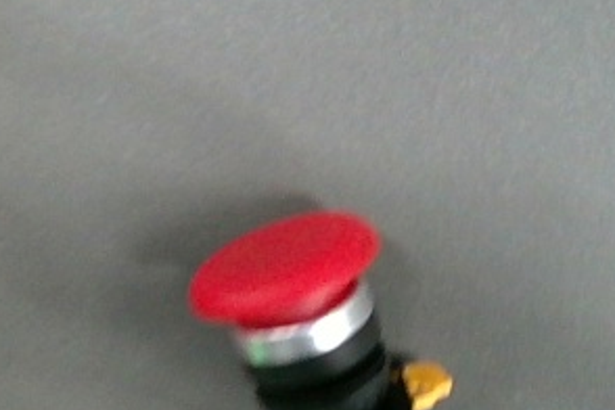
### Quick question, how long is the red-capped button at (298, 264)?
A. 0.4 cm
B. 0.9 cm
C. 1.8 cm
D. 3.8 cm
D.

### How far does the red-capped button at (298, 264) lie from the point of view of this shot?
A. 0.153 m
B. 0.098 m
A.

